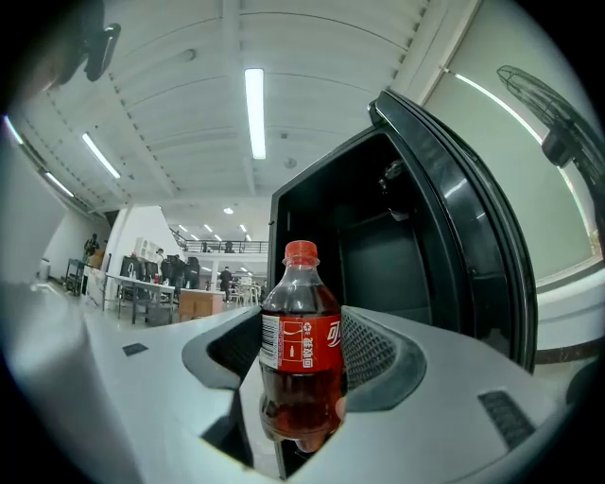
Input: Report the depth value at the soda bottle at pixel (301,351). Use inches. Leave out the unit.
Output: 3.4
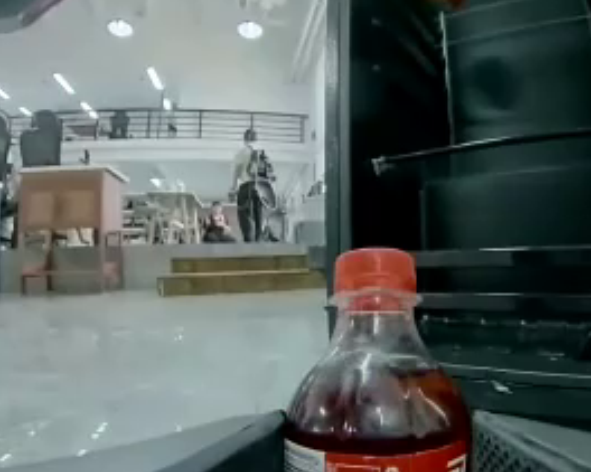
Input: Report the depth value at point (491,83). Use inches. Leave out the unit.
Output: 19.7
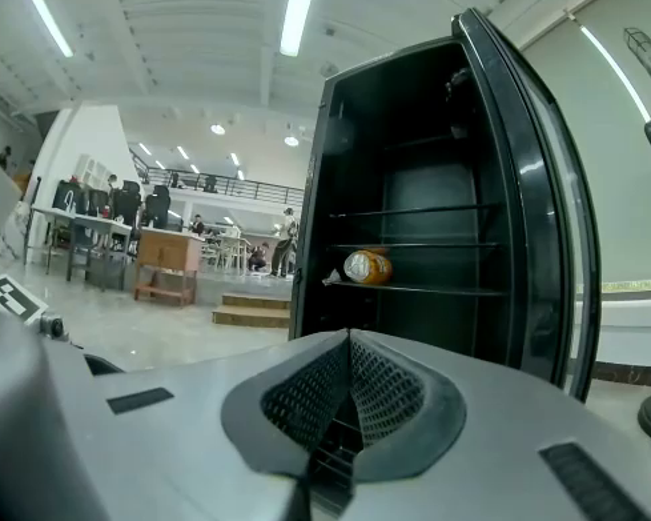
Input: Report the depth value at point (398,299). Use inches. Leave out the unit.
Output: 21.9
